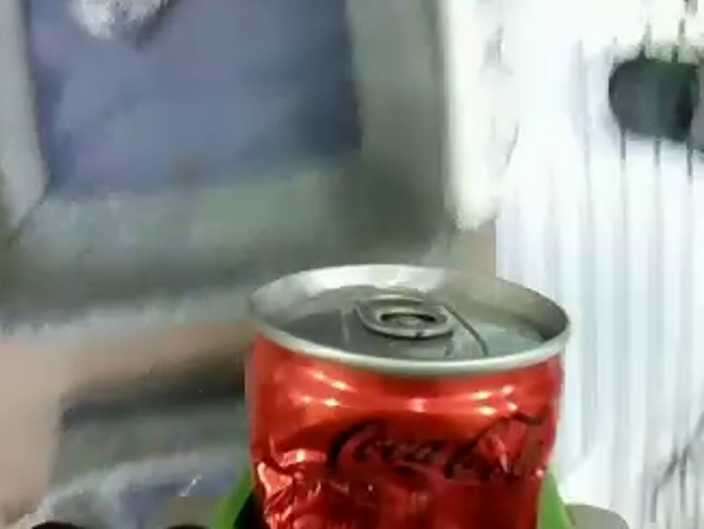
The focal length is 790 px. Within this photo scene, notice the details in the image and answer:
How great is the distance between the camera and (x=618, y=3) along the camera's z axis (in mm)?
534

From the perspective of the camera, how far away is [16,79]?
35.7 cm

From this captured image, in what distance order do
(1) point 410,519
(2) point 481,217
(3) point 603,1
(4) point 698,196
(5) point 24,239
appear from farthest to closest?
(4) point 698,196 → (3) point 603,1 → (5) point 24,239 → (2) point 481,217 → (1) point 410,519

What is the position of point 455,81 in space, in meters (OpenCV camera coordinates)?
(0.041, -0.073, 0.305)

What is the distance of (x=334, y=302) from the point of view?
0.132 metres

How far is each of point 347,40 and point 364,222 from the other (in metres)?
0.092

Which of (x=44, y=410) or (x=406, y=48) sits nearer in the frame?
(x=406, y=48)

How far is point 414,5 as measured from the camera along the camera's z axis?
1.175ft

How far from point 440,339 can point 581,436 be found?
0.565 m

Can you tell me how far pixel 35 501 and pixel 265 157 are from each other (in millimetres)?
246

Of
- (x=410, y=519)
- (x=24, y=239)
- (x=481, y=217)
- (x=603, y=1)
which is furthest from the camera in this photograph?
(x=603, y=1)

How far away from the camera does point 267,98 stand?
0.383 m

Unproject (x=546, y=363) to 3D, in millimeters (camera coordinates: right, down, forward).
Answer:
(28, 14, 111)

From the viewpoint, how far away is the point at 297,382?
0.110m

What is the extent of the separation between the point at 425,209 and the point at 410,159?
2.9 centimetres

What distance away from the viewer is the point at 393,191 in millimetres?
385

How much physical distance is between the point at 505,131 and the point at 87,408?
0.264 metres

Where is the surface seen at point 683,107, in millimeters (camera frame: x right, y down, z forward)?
(231, -109, 508)

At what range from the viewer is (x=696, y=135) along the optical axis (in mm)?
509

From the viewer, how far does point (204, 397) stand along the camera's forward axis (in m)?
0.392

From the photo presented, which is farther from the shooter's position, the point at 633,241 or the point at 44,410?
the point at 633,241

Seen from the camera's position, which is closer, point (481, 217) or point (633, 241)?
point (481, 217)

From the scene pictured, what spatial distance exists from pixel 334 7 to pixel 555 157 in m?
0.256
